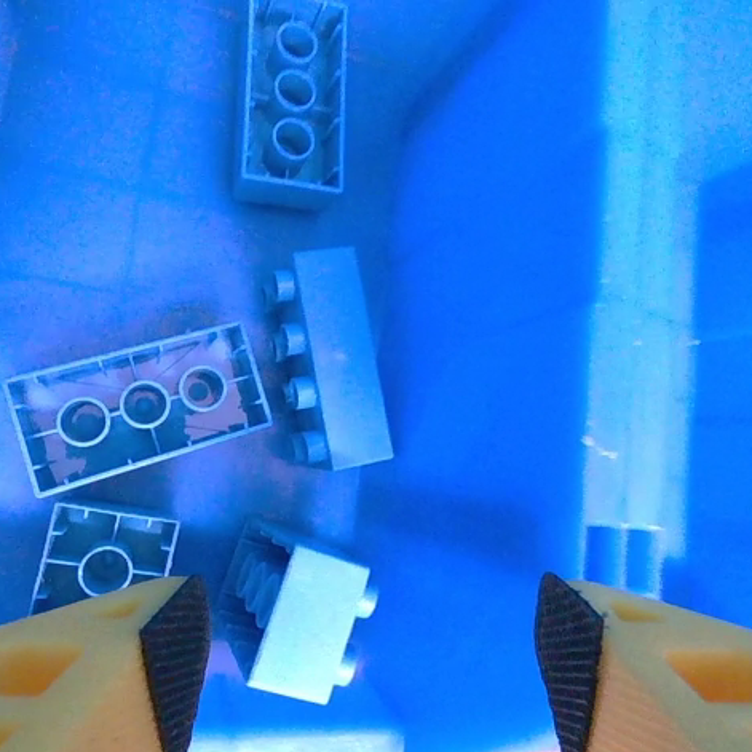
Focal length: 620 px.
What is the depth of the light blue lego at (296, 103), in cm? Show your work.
True span ≈ 3.3 cm
Edges: (238, 102), (344, 105)
Apparent span = √((344 - 238)² + (105 - 102)²) = 106 px
Distance = focal length · true span / apparent span = 620 · 3.3 / 106 = 19.3 cm
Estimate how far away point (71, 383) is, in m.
0.173
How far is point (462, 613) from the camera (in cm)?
14.0
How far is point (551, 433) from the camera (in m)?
0.121
